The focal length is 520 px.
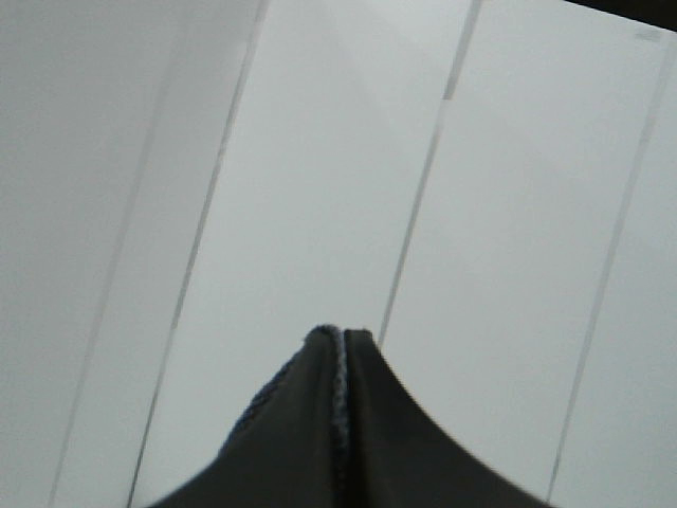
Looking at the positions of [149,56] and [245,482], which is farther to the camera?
[149,56]

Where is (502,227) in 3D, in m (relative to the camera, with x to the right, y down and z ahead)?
(0.159, -0.004, 0.499)

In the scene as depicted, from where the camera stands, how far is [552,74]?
49.5cm

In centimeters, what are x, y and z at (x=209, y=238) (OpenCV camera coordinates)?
(-11.9, 0.7, 49.2)

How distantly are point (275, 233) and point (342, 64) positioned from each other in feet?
0.56

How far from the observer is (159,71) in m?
0.47

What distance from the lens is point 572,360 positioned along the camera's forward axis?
510 millimetres

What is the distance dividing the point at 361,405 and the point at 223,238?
42.1 cm

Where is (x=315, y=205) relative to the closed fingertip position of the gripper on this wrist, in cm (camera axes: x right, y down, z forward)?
(-1.9, -5.5, 37.2)

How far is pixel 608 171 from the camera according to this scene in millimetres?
502

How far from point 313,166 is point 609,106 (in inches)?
11.27

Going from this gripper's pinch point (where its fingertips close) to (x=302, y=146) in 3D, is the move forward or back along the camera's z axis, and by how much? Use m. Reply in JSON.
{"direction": "forward", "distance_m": 0.368}

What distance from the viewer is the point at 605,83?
498mm

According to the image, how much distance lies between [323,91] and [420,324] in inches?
9.38

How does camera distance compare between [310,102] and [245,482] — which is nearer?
[245,482]

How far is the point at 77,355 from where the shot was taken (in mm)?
485

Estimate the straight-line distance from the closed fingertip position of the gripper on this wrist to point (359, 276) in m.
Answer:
0.38

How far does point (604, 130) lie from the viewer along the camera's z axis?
50.0cm

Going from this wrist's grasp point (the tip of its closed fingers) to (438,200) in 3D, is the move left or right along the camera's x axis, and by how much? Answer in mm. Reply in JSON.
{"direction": "right", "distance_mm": 97}

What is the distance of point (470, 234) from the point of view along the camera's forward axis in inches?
19.61

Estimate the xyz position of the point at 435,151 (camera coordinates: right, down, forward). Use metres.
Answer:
(0.093, -0.075, 0.493)

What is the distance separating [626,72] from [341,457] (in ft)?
1.74

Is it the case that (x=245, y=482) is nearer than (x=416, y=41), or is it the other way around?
(x=245, y=482)

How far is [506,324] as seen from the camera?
50.4 centimetres

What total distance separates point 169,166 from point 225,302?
0.446 feet
